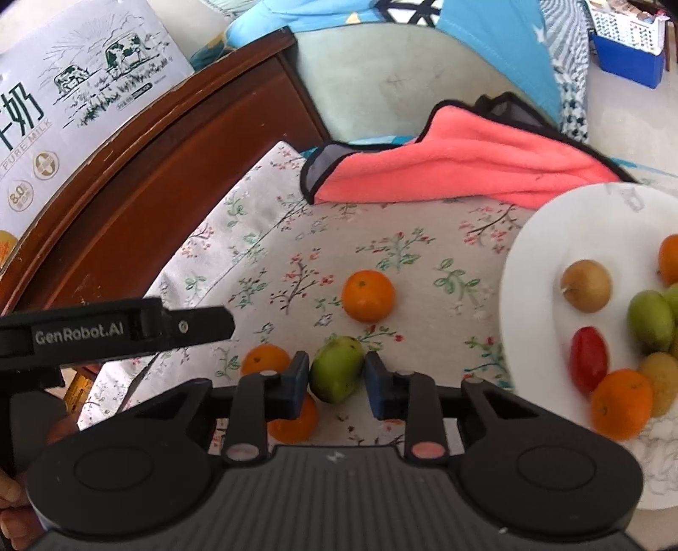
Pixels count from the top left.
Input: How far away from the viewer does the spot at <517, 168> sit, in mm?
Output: 205 millimetres
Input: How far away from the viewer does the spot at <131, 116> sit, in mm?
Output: 268 millimetres
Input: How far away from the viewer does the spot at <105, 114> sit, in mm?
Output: 242 millimetres
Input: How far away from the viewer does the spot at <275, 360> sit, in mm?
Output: 171 millimetres
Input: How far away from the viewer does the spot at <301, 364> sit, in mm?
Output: 121 millimetres
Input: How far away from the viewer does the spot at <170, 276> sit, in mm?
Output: 296 millimetres
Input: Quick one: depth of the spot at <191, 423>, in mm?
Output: 65 millimetres
